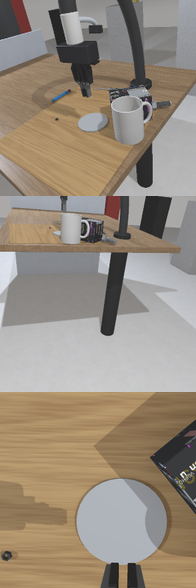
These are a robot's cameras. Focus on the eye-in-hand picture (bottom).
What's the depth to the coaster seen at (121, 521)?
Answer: 27.2 centimeters.
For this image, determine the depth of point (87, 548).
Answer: 28.2 centimeters.
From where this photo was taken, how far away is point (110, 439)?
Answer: 25.9 centimeters.
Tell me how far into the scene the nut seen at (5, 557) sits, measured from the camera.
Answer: 29.5 centimeters.
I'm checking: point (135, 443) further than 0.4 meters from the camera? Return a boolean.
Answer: False
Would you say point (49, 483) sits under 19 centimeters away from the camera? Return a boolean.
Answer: False
